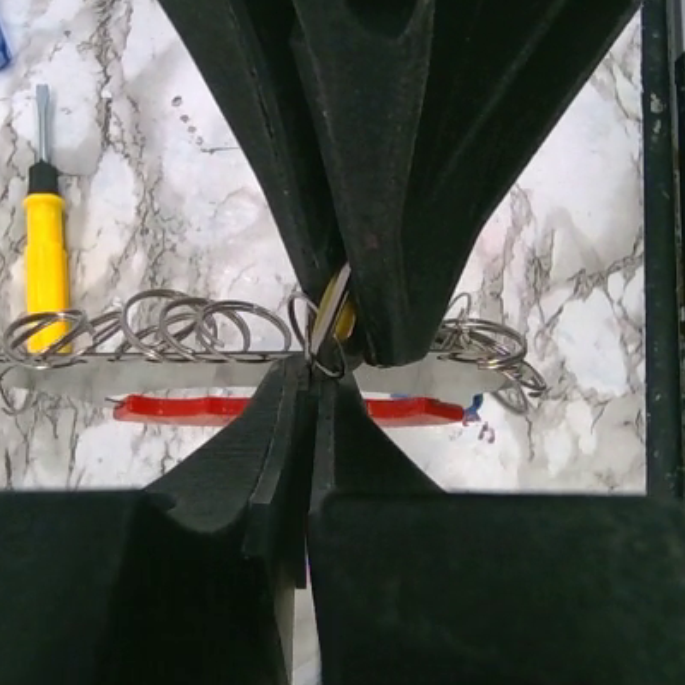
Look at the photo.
After a horizontal flip (left swapped with right), which half of the image would the yellow-handled screwdriver @ x=45, y=249 be in, right or left?
Answer:
right
If I widen the canvas only on the side opposite where the yellow-handled screwdriver @ x=45, y=249 lies relative to the gripper, do I extend the left or right edge?
Answer:
right
